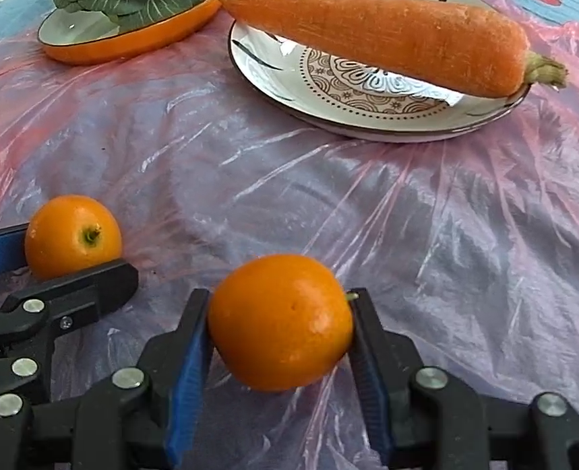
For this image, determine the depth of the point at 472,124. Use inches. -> The distance between the lens and the point at 472,124 is 7.2 in.
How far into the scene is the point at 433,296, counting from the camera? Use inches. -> In camera coordinates, the point at 433,296 has a depth of 5.5 in.
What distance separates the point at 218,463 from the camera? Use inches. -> In this image, the depth of the point at 218,463 is roughly 4.5 in.
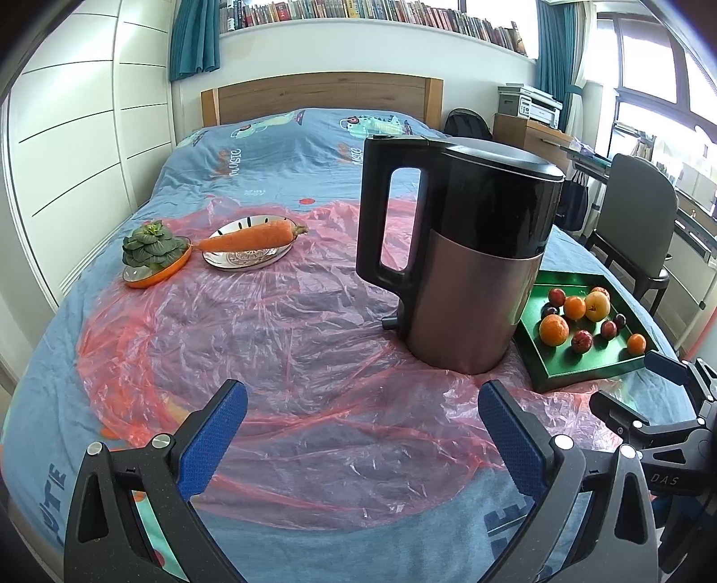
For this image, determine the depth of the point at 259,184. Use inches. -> The distance between the lens and the point at 259,184 is 32.4 in.
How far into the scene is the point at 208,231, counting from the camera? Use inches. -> In camera coordinates, the point at 208,231 has a depth of 21.8 in.
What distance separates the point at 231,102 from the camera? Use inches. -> In this image, the depth of the point at 231,102 is roughly 49.8 in.
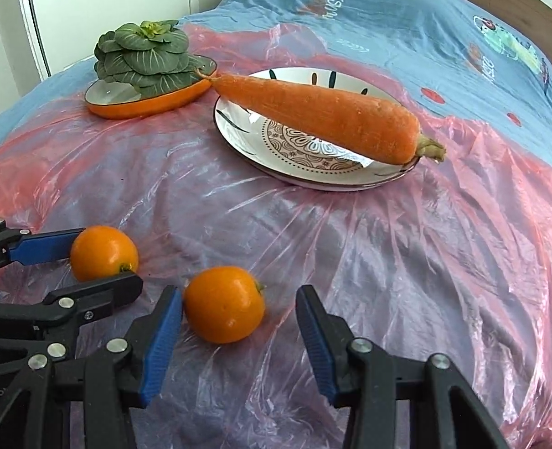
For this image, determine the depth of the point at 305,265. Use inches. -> The distance between the lens and the point at 305,265 is 6.0 in.
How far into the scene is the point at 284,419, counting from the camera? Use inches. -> In camera coordinates, the point at 284,419 has a depth of 4.0 in.
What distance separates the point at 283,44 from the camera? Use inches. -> In this image, the depth of the point at 283,44 is roughly 13.6 in.
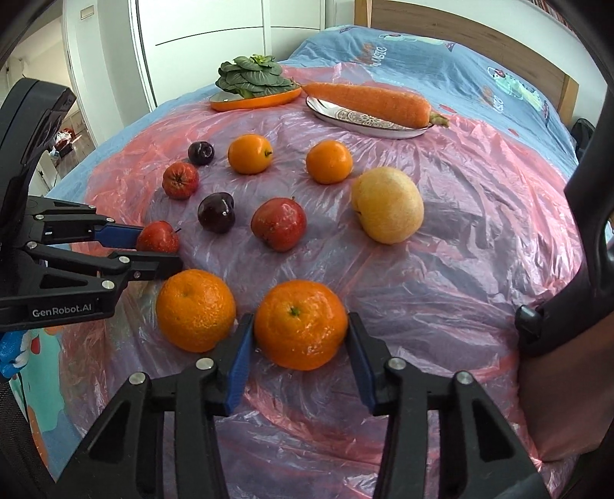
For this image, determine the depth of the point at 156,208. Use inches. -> The distance between the lens and the point at 156,208 is 6.9 in.
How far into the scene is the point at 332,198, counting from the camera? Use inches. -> In camera coordinates, the point at 332,198 has a depth of 6.9 in.
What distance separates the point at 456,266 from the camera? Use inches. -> In this image, the depth of the point at 456,266 is roughly 5.0 in.
